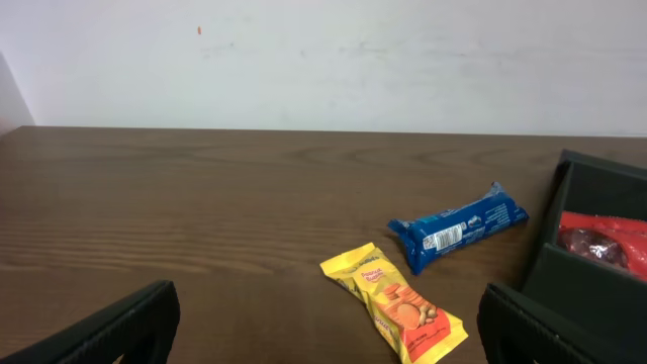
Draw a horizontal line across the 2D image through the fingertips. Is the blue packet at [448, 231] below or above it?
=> above
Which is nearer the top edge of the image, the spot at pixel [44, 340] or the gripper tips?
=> the gripper tips
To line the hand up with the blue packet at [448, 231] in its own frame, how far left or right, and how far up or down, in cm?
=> right: 11.9 cm; down: 10.9 cm
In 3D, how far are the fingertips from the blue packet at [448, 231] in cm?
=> 25.2 cm
